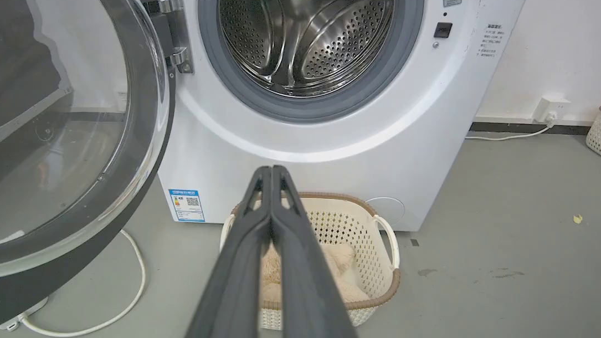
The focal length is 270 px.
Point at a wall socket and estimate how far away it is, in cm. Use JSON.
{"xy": [555, 105], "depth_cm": 96.6}
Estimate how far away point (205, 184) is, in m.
0.599
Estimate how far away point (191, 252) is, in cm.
64.7
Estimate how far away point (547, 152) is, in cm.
96.3
